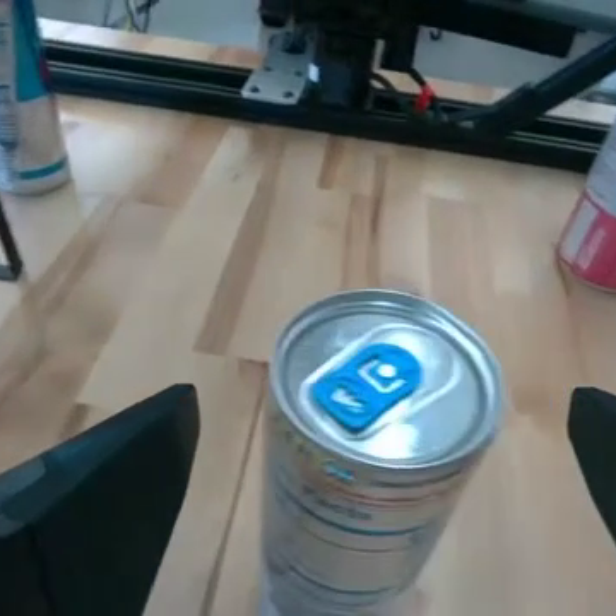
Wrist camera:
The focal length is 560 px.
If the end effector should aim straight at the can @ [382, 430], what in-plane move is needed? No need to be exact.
Left: 1 mm, down: 5 mm.
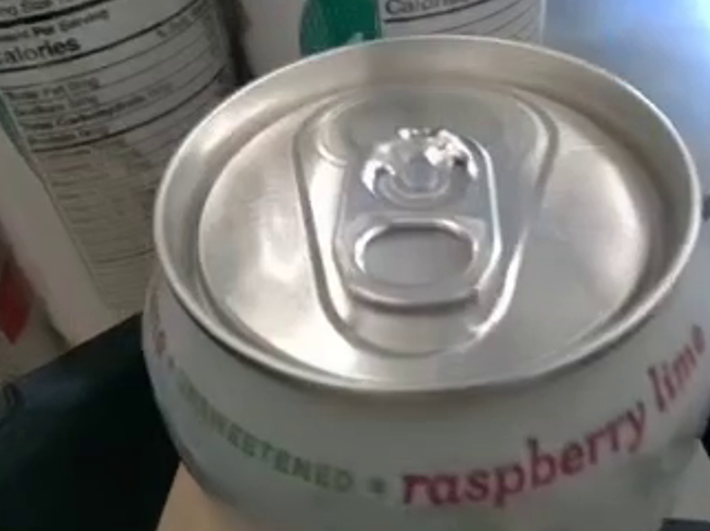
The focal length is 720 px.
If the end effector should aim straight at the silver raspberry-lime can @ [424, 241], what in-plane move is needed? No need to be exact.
Left: 7 mm, up: 28 mm.
